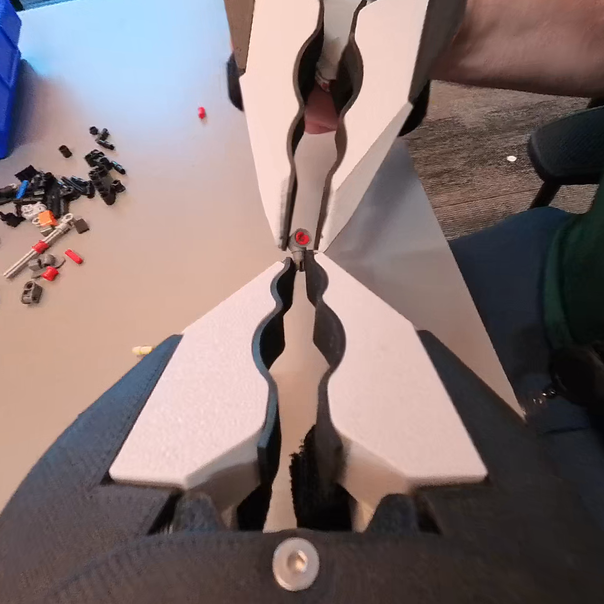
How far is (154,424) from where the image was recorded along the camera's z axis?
0.235 feet

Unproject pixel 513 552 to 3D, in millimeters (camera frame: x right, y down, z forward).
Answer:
(30, 35, 54)

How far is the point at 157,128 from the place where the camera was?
34.0cm

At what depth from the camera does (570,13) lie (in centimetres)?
24.3

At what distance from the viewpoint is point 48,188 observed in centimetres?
31.1

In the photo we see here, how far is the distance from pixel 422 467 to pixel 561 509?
0.02 m

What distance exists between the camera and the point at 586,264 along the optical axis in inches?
9.79

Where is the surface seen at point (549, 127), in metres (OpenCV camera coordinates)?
(0.235, -0.165, 0.366)

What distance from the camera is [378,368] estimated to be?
0.276ft

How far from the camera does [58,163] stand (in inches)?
12.99

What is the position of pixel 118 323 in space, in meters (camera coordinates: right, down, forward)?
(-0.118, 0.015, 0.244)

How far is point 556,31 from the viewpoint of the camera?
248 millimetres

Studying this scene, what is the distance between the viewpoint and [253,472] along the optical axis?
0.07 m
